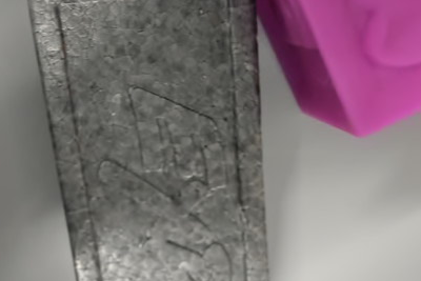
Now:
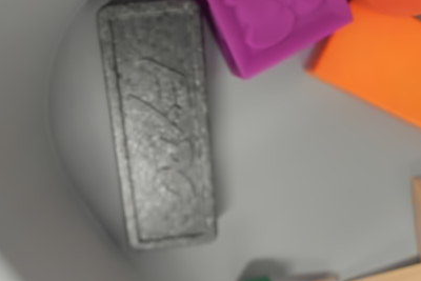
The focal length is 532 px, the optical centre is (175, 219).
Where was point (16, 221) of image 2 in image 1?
out of view
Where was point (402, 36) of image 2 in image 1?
out of view
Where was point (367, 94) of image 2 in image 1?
out of view
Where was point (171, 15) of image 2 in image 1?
out of view
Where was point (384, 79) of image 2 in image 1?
out of view
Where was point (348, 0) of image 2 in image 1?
out of view
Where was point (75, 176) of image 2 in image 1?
out of view
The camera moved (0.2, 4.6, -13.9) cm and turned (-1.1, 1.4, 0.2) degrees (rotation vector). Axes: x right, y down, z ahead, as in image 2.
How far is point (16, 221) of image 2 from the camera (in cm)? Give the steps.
In image 1: out of view, so can't triangulate
Depth ≈ 22.6 cm
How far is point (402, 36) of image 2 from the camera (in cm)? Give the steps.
In image 1: out of view, so can't triangulate
Depth ≈ 26.8 cm
